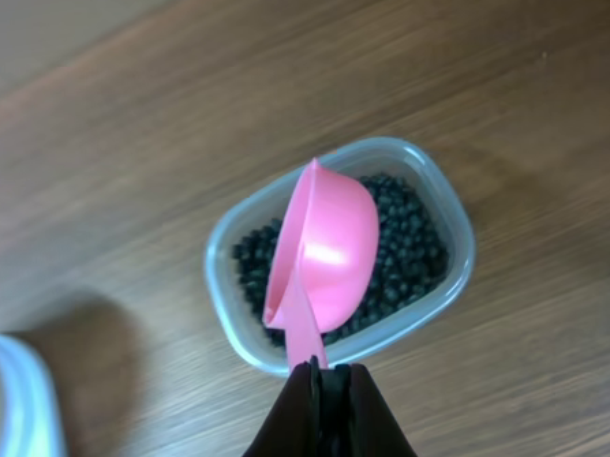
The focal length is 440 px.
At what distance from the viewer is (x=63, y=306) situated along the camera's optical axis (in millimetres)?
399

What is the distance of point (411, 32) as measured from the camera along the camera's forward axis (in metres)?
0.374

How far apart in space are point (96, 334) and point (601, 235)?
399 millimetres

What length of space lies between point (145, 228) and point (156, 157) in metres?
0.067

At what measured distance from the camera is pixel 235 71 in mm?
415

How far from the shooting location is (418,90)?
35.9cm

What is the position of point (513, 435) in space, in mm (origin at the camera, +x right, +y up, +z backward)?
(135, -134, -277)

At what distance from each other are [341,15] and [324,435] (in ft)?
1.301

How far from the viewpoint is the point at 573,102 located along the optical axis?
0.320 m

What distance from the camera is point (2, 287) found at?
423 millimetres

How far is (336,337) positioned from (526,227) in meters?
0.158

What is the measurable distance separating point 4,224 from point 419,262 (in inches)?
15.67

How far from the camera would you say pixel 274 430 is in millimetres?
66

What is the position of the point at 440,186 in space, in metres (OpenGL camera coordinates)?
(0.081, 0.025, -0.260)

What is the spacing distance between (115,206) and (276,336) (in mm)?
218

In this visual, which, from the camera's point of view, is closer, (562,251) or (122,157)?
(562,251)

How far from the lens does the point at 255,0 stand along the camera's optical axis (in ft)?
1.413

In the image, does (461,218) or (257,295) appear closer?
(461,218)

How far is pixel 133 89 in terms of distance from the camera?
443 mm

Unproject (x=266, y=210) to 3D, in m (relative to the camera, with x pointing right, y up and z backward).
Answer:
(-0.025, 0.012, -0.300)

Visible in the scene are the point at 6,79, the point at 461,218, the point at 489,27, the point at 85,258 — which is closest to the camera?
the point at 461,218

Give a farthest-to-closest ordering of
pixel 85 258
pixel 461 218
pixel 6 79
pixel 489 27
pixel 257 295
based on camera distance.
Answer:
pixel 6 79 → pixel 85 258 → pixel 489 27 → pixel 257 295 → pixel 461 218
